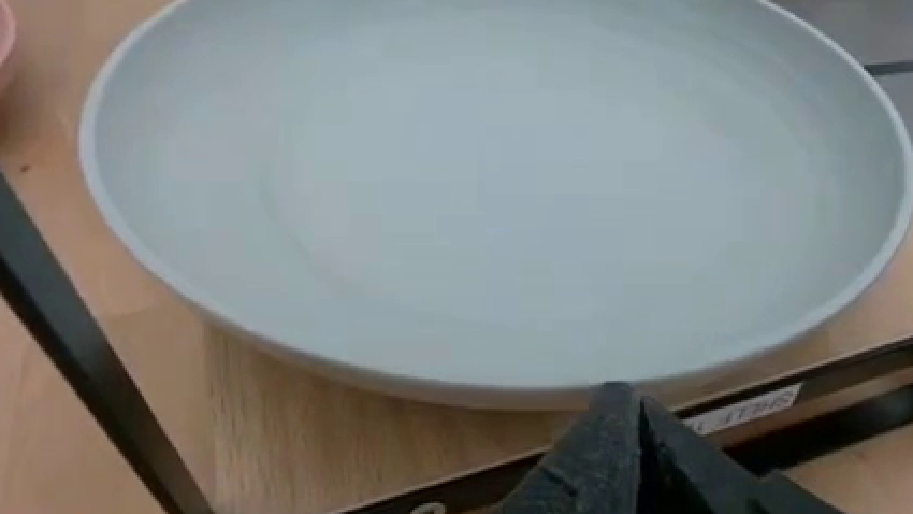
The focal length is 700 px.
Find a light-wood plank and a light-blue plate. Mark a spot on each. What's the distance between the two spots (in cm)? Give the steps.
Light-wood plank: at (297, 433), depth ≈ 12.7 cm
Light-blue plate: at (490, 153), depth ≈ 19.6 cm
Gap in the image plane ≈ 7.1 cm
Depth gap = 19.6 − 12.7 = 6.9 cm
Distance = √(gap in the image plane² + depth gap²) = √(7.1² + 6.9²) = 9.9 cm
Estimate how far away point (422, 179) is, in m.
0.187
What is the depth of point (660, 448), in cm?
8.4
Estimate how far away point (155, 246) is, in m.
0.131
